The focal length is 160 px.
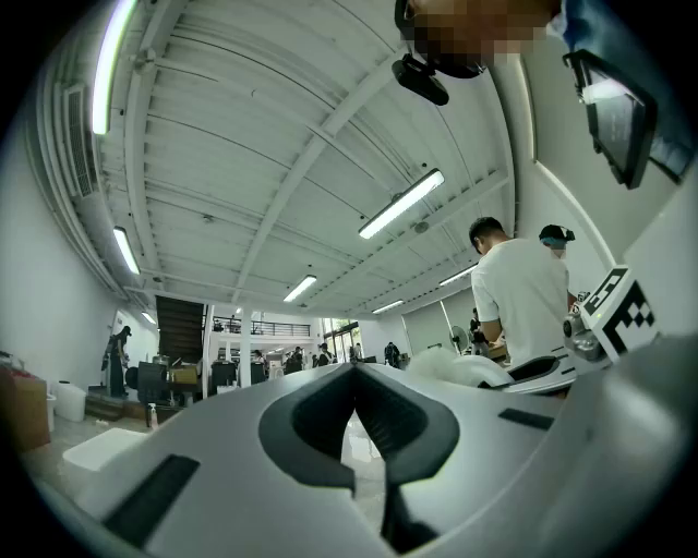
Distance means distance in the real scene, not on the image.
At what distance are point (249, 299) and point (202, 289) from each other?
1146mm

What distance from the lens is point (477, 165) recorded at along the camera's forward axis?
1.533 metres

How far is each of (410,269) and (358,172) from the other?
2746 mm

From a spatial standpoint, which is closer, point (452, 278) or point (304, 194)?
point (304, 194)

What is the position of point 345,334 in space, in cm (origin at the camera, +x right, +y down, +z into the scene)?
(-24.3, 207.0, 611.2)

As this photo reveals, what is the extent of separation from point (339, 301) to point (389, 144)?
4.091 m

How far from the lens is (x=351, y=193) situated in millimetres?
1812

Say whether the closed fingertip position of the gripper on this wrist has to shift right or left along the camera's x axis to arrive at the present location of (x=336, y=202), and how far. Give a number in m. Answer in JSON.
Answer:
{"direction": "left", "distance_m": 0.192}

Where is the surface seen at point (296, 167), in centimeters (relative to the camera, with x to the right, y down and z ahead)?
(-52.2, -106.6, 132.7)

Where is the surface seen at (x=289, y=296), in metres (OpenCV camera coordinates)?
(-1.291, 0.352, 3.294)

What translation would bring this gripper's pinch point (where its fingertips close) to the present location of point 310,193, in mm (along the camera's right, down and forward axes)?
(-478, -1047, 1610)

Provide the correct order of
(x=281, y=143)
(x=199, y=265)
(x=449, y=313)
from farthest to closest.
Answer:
1. (x=449, y=313)
2. (x=199, y=265)
3. (x=281, y=143)

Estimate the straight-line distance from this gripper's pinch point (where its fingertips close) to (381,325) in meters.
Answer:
6.462

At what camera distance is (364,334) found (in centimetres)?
652.5

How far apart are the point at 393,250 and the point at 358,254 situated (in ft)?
2.059

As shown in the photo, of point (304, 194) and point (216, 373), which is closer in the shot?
point (304, 194)

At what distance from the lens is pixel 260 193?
1.570 metres

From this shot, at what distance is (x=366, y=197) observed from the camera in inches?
74.63

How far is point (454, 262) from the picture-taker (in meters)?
3.573

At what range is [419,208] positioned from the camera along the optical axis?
2153mm

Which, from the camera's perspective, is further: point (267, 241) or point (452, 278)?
point (452, 278)

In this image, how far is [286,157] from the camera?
51.42 inches

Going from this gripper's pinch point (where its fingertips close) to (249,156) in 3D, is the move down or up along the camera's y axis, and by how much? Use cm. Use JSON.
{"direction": "up", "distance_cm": 123.3}

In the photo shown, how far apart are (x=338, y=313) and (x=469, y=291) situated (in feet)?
14.432

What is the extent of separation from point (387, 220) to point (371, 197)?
1.215 feet

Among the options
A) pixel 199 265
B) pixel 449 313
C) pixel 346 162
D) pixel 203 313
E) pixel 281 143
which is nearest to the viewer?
pixel 281 143

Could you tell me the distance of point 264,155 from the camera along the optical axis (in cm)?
122.9
